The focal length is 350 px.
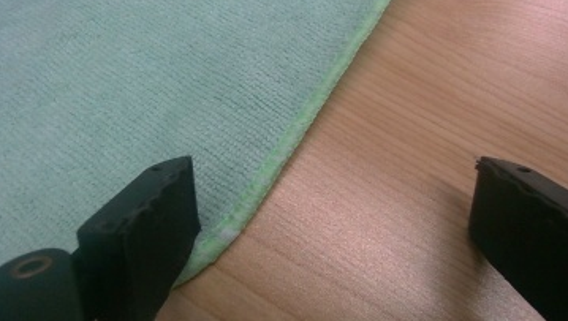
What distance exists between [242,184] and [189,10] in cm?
8.0

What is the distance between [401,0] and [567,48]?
0.07 meters

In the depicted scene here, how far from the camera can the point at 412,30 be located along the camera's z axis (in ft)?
0.43

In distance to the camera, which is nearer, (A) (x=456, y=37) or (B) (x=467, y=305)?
(B) (x=467, y=305)

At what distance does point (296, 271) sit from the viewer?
9.7cm

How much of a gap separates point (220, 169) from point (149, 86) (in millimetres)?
39

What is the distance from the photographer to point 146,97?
0.356 feet

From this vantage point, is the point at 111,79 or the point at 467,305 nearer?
the point at 467,305

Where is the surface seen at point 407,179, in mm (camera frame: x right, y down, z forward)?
(39, 6, 106)

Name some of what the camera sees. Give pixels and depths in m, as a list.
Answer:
- green hem (301,133): 0.115 m

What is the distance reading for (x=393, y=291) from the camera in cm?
9.3

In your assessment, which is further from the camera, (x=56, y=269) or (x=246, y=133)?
(x=246, y=133)

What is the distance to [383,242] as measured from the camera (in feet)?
0.32

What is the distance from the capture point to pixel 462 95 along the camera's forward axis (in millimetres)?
118

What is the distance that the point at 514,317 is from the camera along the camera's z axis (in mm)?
88

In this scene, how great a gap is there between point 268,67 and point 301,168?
0.04m

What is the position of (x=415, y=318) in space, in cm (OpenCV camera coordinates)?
(3.5, 4.2, 9.0)

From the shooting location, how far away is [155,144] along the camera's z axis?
10.2 cm
